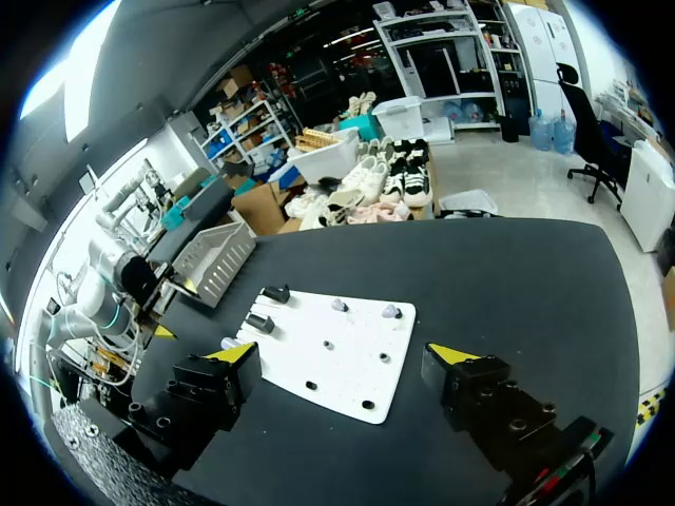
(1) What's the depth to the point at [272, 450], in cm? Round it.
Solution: It's 21 cm away.
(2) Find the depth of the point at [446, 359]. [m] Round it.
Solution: It's about 0.08 m away.
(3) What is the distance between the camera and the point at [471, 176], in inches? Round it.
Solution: About 64 in from the camera.
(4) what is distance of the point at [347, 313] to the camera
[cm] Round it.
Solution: It's 31 cm away.
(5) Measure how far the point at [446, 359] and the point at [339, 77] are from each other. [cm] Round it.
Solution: They're about 381 cm apart.
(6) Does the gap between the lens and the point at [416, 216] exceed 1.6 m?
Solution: No.
